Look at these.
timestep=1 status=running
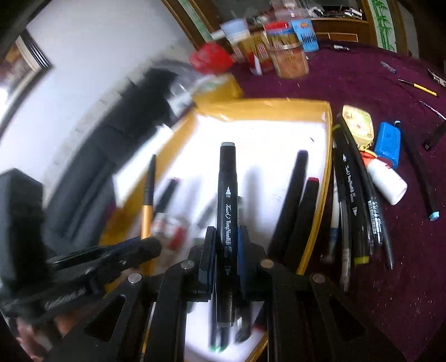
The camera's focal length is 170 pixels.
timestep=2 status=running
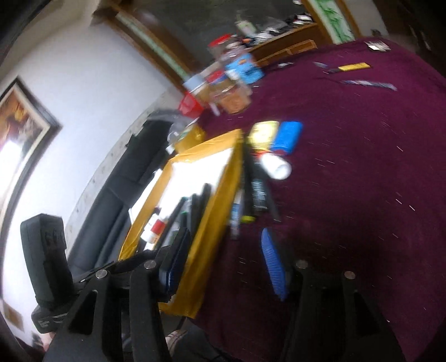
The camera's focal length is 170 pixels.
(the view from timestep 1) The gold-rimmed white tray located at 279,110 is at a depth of 207mm.
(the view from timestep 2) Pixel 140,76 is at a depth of 1427mm.
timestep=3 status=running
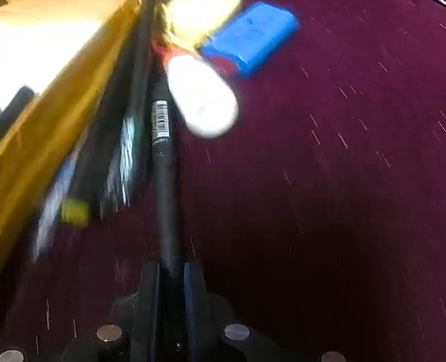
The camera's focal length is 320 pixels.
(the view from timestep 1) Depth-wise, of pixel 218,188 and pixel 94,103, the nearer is pixel 218,188.
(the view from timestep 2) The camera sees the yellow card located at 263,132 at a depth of 289mm.
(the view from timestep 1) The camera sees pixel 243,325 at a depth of 100mm.
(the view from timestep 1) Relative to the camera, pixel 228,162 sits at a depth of 133mm.
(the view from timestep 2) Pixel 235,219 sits 232mm from the camera.
